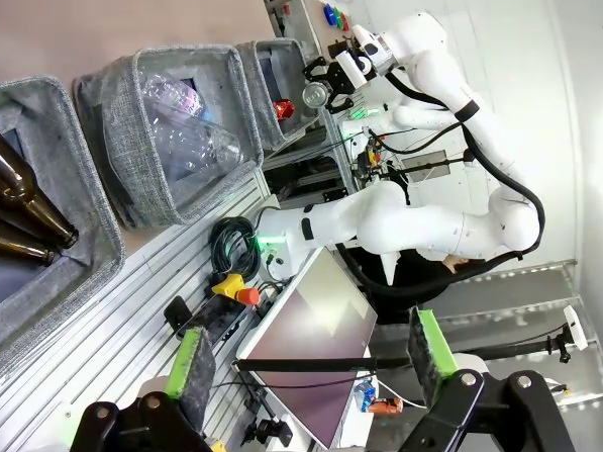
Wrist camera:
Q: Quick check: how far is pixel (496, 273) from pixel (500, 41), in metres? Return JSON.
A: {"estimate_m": 2.38}
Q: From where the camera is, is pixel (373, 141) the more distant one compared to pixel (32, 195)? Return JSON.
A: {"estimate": true}
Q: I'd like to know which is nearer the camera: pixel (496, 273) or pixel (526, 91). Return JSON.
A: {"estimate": "pixel (526, 91)"}
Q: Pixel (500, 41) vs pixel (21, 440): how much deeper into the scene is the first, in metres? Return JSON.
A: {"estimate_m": 2.35}
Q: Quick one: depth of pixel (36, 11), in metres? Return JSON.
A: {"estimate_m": 0.32}
